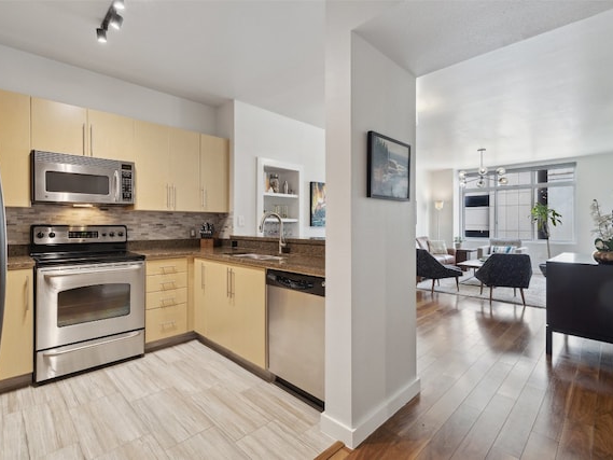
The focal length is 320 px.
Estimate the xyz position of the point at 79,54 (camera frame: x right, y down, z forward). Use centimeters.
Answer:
(-196, -151, 272)

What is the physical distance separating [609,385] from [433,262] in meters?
2.86

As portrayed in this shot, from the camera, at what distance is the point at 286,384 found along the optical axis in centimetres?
232

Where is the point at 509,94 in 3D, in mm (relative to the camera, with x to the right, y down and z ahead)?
(2238, -1505, 3669)

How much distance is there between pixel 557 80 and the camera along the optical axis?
332cm

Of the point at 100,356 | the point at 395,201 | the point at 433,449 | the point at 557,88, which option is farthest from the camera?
the point at 557,88

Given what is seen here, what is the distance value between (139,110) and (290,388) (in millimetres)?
3089

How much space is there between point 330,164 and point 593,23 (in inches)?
90.3

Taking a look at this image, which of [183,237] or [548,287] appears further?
[183,237]

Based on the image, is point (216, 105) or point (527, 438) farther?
point (216, 105)

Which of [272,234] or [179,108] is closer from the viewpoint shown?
[179,108]

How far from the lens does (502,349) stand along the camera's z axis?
3078 mm

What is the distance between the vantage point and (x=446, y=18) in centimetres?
159

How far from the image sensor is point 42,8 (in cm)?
213

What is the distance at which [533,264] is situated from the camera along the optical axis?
797 centimetres

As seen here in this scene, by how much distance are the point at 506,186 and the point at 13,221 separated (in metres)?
9.75

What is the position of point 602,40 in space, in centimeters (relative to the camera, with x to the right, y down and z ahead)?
(232, -149, 263)

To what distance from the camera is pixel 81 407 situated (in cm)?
202

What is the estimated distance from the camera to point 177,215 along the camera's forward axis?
3687 millimetres

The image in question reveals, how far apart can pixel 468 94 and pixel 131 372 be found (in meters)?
4.29

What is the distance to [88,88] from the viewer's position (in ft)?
9.90

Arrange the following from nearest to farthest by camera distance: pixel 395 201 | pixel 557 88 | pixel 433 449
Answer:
pixel 433 449
pixel 395 201
pixel 557 88

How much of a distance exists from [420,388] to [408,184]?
1441 millimetres
